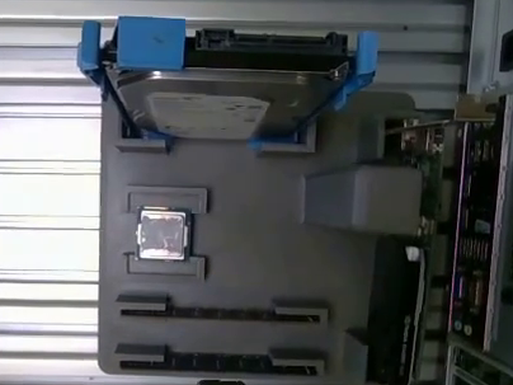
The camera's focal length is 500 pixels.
1. For a robot that picked up the processor chip, which way would it carry it to reach the grey parts tray at [262, 268], left or right in the frame?
right
2. is the processor chip too wide for a gripper opening of 0.83 inches? Reply YES or NO.
YES
3. camera frame: the location of the hard drive at [219, 95] relative to the processor chip at [161, 234], as left/right, up/down, forward/back distances?
right: 1.2 inches, up: 2.2 inches and back: 4.5 inches
